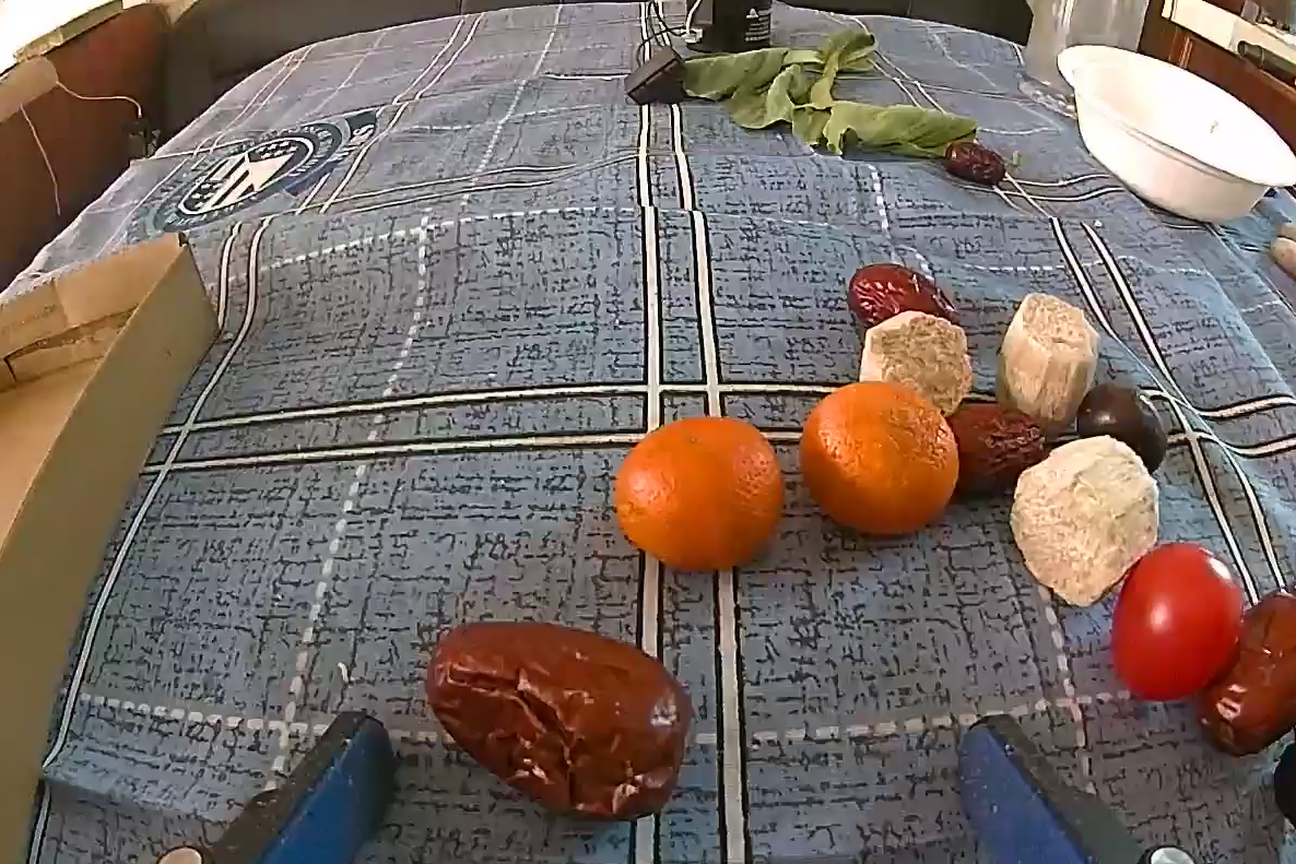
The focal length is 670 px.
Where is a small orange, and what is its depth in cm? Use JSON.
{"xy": [878, 451], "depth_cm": 12.6}
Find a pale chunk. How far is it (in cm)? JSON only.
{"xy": [1084, 520], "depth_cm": 11.3}
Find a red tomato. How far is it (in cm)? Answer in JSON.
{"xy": [1175, 618], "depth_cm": 10.3}
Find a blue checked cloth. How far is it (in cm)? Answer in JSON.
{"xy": [471, 269], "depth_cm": 18.7}
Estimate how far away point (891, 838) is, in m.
0.101
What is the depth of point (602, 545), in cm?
13.8
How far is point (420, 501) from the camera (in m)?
0.144
